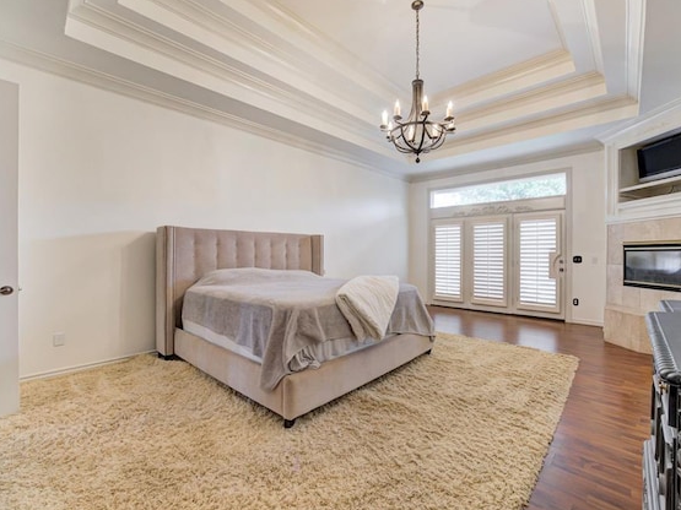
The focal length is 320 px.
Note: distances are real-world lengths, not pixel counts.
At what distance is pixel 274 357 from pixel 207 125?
2.94 meters

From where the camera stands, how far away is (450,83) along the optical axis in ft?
13.0

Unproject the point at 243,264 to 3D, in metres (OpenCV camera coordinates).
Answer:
(-1.13, 0.11, 3.80)

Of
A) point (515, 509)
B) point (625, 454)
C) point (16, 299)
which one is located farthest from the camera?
point (16, 299)

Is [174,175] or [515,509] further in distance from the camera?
[174,175]

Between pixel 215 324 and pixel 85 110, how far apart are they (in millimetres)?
2274

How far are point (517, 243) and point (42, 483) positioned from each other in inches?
237

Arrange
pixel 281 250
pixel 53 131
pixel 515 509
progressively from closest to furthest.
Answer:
pixel 515 509, pixel 53 131, pixel 281 250

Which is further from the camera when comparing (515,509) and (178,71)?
(178,71)

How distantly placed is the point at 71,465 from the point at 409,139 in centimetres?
319

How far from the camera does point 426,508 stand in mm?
1381

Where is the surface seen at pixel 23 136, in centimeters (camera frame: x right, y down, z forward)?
(-256, -96, 268)

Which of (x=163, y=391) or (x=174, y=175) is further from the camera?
(x=174, y=175)

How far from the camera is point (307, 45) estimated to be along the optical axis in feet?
10.5

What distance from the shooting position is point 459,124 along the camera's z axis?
4.69 metres

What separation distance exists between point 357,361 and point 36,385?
2.55 metres

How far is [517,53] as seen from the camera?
10.9 feet

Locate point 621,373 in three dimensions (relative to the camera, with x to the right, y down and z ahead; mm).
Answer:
(2570, 1081, 2848)

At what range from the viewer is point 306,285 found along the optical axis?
321 centimetres

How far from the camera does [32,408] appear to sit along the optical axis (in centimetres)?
223

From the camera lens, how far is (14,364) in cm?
215

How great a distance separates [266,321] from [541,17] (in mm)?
3456

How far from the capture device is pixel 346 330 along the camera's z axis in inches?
91.8
